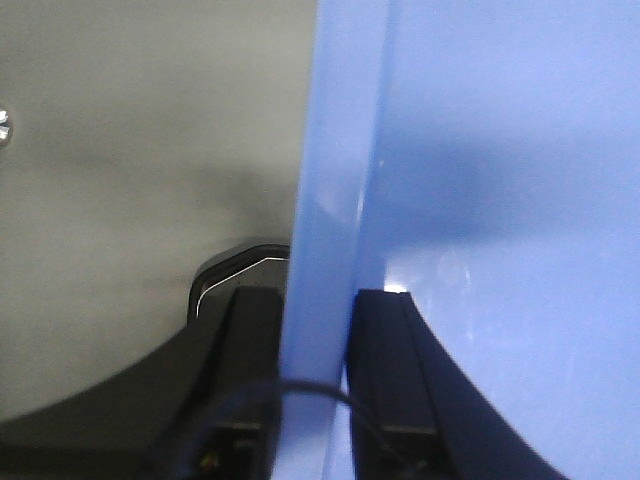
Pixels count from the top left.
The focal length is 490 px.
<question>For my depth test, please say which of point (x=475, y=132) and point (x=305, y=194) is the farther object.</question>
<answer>I'd go with point (x=475, y=132).</answer>
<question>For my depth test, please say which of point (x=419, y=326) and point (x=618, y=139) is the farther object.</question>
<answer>I'd go with point (x=618, y=139).</answer>
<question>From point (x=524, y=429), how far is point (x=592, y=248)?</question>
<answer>Somewhere around 6.2 cm.</answer>
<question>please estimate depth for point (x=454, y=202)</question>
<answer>14.0 cm.</answer>
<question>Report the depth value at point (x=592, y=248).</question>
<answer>Close to 14.4 cm.</answer>
